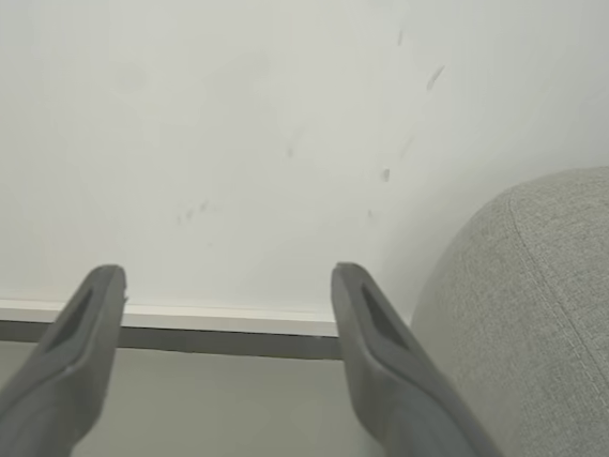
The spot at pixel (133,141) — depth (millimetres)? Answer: It's roughly 493 mm from the lens.
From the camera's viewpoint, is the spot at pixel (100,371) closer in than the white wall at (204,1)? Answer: yes
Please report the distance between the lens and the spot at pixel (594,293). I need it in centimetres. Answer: The depth is 25.4 cm.
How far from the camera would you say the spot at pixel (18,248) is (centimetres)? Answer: Approximately 56.2 cm.
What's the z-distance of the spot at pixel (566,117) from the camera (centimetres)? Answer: Maybe 46.9 cm.
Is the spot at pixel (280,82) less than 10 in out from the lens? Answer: no
